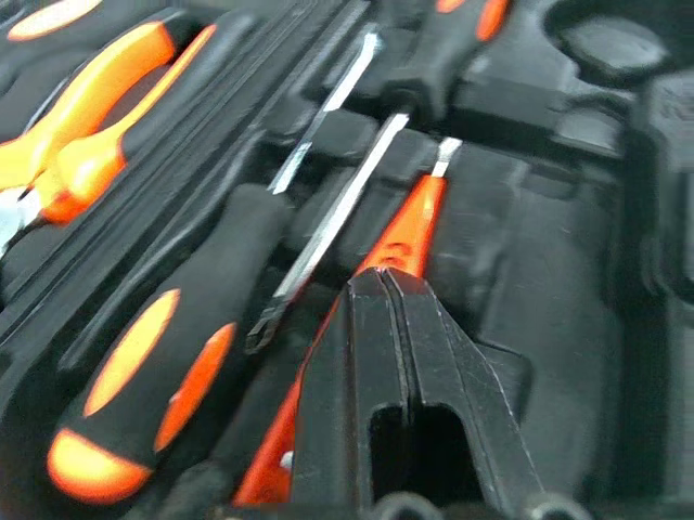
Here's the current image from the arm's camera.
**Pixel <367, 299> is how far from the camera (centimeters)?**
I'd say 7.7 cm.

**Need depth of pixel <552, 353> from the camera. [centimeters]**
10.2 cm, roughly.

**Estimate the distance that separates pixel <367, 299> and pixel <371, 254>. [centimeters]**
Roughly 3.0 cm in a straight line.

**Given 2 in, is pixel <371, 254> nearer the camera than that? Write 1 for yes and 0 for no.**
0

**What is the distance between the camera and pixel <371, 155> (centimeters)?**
Pixel <371, 155> sits about 12.1 cm away.

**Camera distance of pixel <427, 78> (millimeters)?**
Maybe 132 mm.

